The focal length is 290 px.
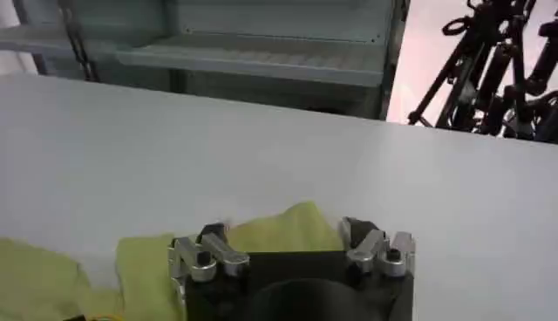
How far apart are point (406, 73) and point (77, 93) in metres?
1.063

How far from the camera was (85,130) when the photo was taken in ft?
1.182

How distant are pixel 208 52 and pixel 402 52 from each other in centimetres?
70.6

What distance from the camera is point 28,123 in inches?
14.95

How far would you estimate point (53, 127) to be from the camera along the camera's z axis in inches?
14.51

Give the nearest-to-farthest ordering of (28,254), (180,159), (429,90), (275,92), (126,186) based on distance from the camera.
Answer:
(28,254) < (126,186) < (180,159) < (429,90) < (275,92)

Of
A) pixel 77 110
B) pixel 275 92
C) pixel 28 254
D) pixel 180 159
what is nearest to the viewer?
pixel 28 254

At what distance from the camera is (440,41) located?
3.314ft

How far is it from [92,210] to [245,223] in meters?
0.129

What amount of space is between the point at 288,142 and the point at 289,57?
2.212 feet

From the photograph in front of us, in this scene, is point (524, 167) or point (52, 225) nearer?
point (52, 225)

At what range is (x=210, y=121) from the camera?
1.238 ft

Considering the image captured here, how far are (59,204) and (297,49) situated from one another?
90.2 cm

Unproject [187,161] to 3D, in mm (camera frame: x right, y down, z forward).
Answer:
(-98, -5, 297)

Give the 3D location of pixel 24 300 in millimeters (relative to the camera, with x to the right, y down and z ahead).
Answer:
(-153, 80, 171)

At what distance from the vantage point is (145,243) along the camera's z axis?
205 millimetres

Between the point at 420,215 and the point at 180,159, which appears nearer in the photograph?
the point at 420,215

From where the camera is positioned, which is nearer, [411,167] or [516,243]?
[516,243]

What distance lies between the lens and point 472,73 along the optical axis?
806mm

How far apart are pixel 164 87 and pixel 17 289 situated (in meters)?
1.248

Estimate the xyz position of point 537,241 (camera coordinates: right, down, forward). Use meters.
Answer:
(0.184, 0.054, 0.206)

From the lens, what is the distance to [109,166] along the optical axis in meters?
0.292

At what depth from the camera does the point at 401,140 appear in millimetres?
331
